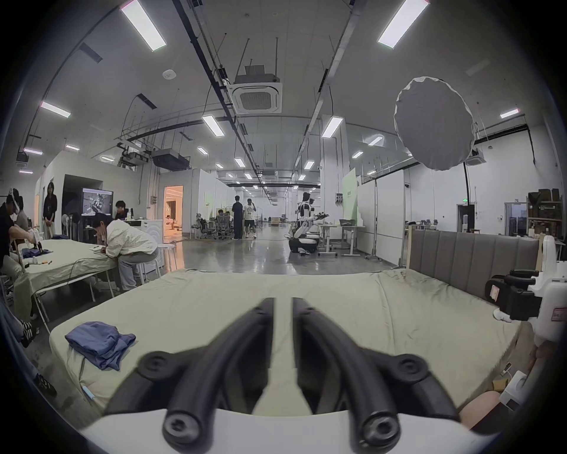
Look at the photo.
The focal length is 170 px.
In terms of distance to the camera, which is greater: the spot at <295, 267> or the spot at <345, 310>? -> spot at <295, 267>
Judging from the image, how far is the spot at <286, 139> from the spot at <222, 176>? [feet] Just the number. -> 12.8
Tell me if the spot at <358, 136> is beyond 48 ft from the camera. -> no
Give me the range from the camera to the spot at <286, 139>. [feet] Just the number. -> 25.8
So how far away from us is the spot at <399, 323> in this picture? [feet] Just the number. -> 1.6
